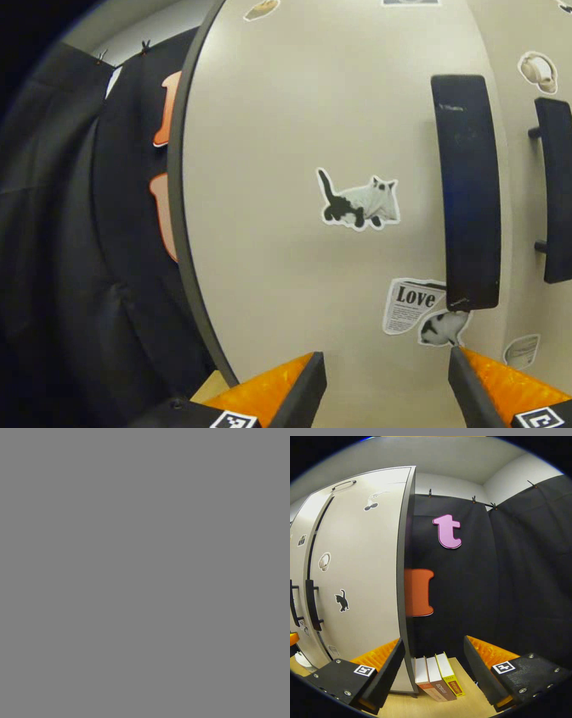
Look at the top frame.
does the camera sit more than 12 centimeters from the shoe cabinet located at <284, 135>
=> Yes.
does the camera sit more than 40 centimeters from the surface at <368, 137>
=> No.
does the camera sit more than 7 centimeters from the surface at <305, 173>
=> Yes.
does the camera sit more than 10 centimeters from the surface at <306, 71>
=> Yes.
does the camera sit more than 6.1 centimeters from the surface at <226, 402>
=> Yes.
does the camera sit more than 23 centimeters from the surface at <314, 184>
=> No.
